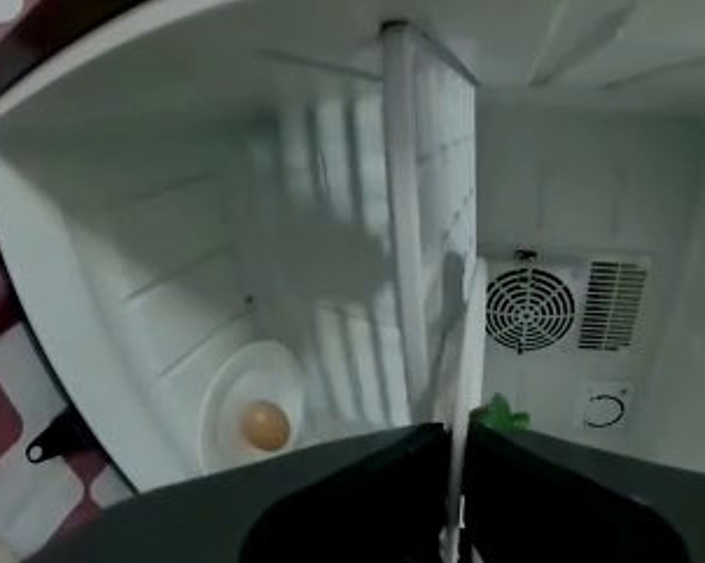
Depth check: is pixel (652, 456) in front of pixel (563, 103) from the camera's point of view?
No
From the camera, how far is pixel (304, 409)?
About 0.427 m
0.2 m — is pixel (325, 328) closer than that to the camera?
No
distance pixel (563, 188) and pixel (652, 456)
About 0.258 m
what's the real distance pixel (325, 328) to pixel (563, 103)
About 0.294 m
